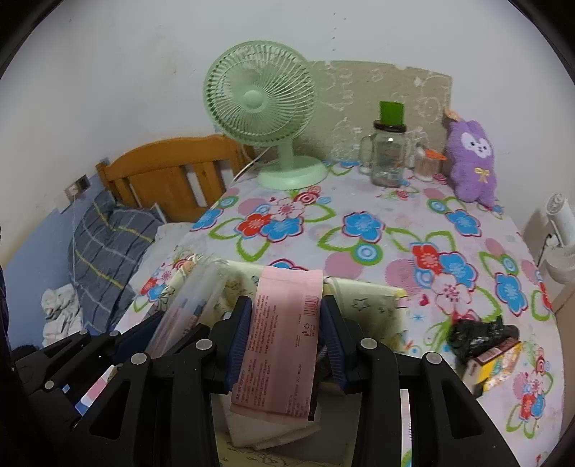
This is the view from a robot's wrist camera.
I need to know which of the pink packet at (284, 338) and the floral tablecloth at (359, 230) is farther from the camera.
The floral tablecloth.
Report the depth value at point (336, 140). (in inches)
Approximately 21.1 in.
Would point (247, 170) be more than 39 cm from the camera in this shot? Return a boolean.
True
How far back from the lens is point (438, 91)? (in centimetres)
Approximately 34.1 cm.
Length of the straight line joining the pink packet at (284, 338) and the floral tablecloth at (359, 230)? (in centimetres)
Approximately 27.5 cm.
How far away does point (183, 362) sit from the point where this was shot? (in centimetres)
Approximately 6.5 cm.
